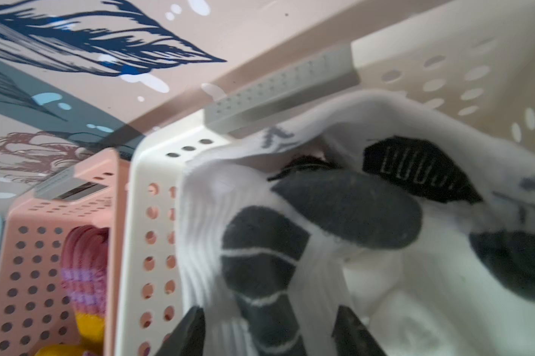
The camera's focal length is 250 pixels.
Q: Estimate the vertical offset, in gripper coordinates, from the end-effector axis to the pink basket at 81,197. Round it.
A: 5 cm down
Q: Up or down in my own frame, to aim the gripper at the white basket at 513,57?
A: up
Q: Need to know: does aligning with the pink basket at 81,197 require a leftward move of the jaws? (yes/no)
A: yes
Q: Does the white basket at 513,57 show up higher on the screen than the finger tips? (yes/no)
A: yes
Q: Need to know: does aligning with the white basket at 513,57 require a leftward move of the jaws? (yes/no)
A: no
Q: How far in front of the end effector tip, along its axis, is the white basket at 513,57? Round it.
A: 4 cm
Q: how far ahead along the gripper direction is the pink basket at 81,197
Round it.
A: 16 cm
